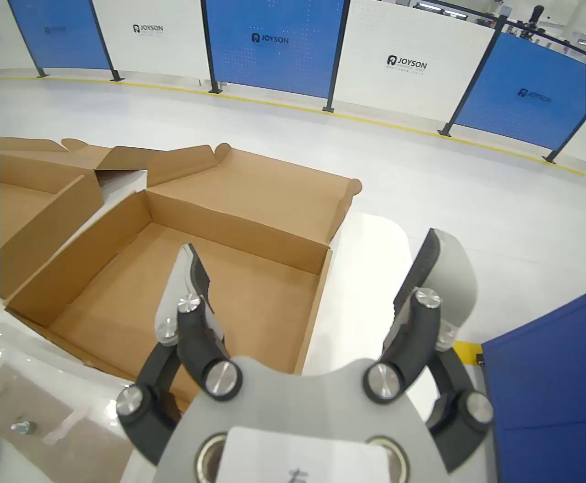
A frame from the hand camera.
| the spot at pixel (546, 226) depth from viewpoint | 1.77 m. |
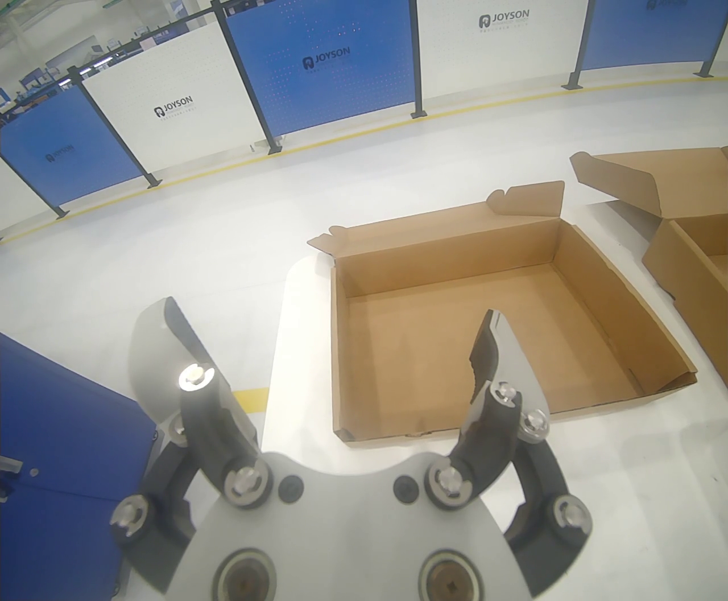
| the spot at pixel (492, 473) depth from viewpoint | 0.07 m. |
